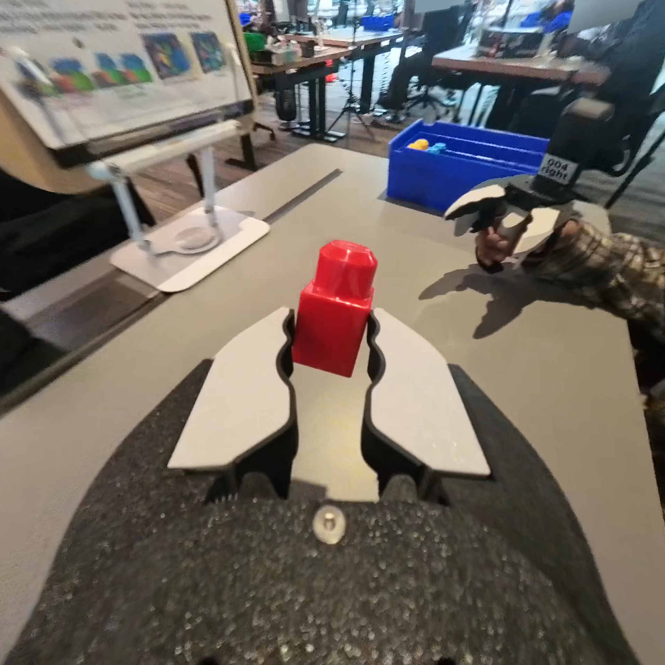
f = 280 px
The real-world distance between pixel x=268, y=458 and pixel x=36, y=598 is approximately 27.9 centimetres.
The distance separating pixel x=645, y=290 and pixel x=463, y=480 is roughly 51.2 centimetres.
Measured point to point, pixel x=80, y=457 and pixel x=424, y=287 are 44.8 centimetres apart.
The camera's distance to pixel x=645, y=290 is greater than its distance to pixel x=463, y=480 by 31.5 centimetres.
